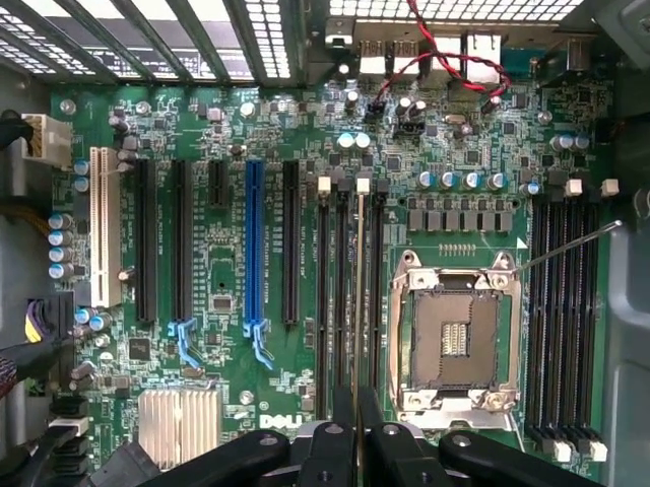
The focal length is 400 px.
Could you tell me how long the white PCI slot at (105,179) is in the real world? 86mm
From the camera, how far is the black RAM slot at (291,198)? 220mm
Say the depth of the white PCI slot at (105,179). 212mm
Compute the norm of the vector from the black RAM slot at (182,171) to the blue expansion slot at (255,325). 94mm
